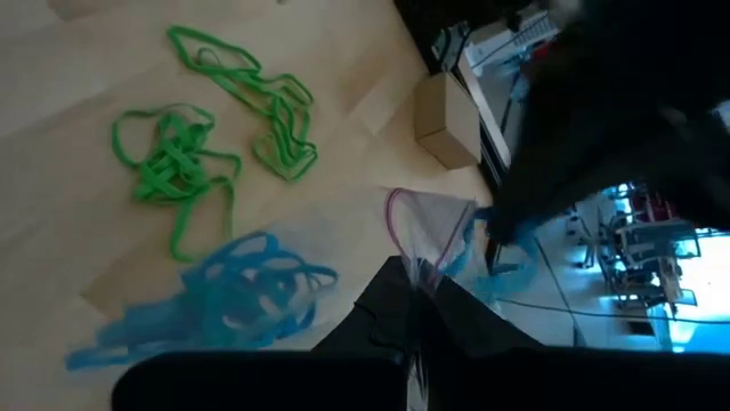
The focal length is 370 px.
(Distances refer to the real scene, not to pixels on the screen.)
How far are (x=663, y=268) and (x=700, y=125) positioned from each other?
459.0 cm

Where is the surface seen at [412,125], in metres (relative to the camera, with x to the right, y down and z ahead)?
(0.063, -0.118, 0.534)

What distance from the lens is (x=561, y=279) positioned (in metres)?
3.418

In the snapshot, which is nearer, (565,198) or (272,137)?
(565,198)

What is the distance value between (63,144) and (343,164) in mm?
243

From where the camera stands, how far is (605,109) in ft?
0.438

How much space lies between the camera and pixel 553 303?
3.170 meters

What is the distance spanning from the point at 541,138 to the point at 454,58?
508 millimetres

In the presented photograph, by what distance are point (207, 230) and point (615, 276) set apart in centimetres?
463.9

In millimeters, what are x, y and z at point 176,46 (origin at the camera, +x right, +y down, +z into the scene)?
(-147, -123, 280)

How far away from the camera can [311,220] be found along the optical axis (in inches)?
13.99

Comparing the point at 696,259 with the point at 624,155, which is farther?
the point at 696,259

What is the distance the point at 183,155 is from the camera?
25.8 cm

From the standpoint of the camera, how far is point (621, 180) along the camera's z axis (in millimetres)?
143

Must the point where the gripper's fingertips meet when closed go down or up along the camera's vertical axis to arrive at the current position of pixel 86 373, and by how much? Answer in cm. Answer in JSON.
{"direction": "down", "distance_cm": 7.4}

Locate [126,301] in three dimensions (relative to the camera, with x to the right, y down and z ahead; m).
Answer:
(-0.148, 0.058, 0.225)

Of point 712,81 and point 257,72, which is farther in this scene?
point 257,72

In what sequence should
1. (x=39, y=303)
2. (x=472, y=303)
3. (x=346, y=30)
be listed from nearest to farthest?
(x=472, y=303) → (x=39, y=303) → (x=346, y=30)

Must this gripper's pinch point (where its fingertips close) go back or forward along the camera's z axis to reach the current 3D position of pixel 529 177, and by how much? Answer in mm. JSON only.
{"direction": "forward", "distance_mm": 37}

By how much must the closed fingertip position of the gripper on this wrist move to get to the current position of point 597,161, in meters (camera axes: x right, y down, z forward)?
(0.078, -0.036, 0.034)

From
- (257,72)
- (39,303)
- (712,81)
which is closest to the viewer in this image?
(712,81)

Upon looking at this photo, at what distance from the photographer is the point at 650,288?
147.67 inches

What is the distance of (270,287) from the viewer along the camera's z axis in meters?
0.306

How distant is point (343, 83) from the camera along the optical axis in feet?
1.418

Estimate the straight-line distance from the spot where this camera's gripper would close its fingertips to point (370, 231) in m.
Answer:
0.305

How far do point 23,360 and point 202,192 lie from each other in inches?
5.25

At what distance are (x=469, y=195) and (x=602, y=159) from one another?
19.83 inches
